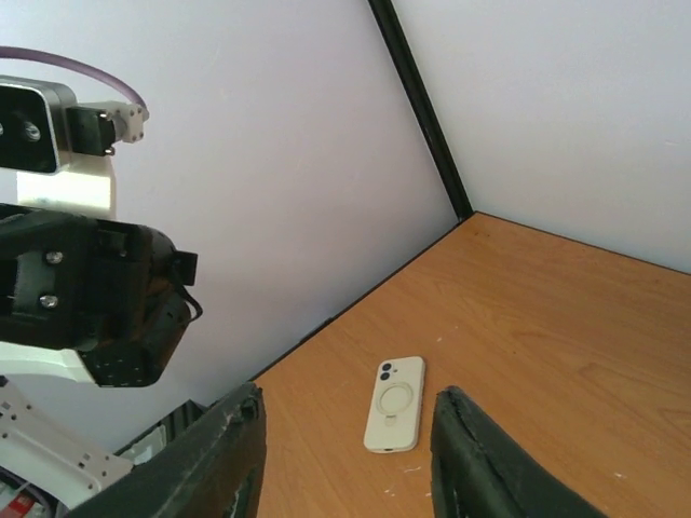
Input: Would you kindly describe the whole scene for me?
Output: A pale phone or phone case lies on a brown wood-look tabletop, with two dark gripper fingers reaching in from the bottom of the view. On the left is part of a black and white robot arm with a purple cable. Plain pale panels stand behind the table, with a black strip where they meet.
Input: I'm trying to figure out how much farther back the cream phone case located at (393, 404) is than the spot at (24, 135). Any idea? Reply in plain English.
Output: The cream phone case located at (393, 404) is 39.5 cm farther back.
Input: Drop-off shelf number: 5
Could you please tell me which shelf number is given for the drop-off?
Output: Shelf number 5
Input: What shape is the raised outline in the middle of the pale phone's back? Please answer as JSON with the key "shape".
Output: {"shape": "ring"}
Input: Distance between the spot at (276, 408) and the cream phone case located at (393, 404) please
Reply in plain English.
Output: Best guess: 22.6 cm.
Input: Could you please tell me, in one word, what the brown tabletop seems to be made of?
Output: Wood
